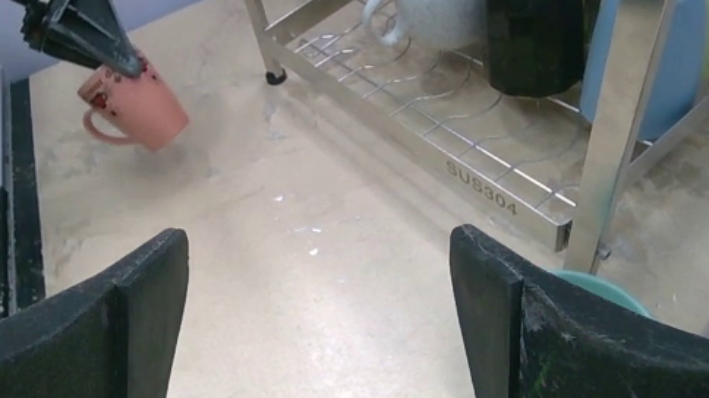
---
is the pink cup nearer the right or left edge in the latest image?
Left
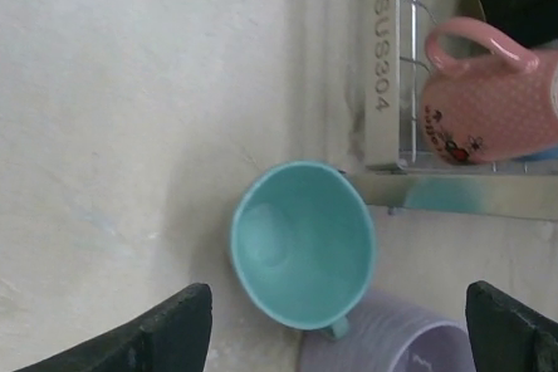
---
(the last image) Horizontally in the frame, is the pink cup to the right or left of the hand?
Right
